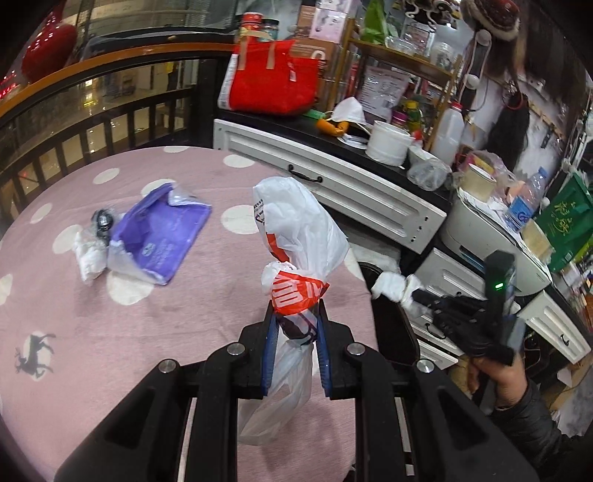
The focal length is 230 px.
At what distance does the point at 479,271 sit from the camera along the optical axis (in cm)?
51.2

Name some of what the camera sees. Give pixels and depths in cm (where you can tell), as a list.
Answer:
- white tub [387,143]: 49.2 cm
- purple wrapper [159,237]: 25.6 cm
- dark railing [93,119]
- white tissue wad [89,256]
- pink dotted table [130,334]: 17.6 cm
- red bag [274,78]: 53.1 cm

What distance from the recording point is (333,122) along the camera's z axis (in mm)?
600

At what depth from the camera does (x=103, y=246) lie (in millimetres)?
192

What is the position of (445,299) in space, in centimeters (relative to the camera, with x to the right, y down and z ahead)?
(20.8, 7.0, 26.6)

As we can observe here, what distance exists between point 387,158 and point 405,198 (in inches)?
4.38

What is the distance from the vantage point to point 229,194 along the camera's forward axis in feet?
1.207

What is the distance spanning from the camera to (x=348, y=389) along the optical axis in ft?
0.209

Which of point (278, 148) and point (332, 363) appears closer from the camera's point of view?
point (332, 363)

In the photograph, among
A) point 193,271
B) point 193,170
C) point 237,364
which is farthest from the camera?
point 193,170

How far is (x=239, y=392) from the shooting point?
0.063m

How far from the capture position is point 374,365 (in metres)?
0.067

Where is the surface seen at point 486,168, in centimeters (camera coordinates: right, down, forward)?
(56.7, -24.2, 47.7)

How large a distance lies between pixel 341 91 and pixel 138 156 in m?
0.679

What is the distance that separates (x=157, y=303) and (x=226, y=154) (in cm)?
38.4

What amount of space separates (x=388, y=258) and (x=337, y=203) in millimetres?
232

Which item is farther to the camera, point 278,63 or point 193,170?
point 278,63

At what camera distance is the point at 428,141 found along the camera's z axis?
55.6cm
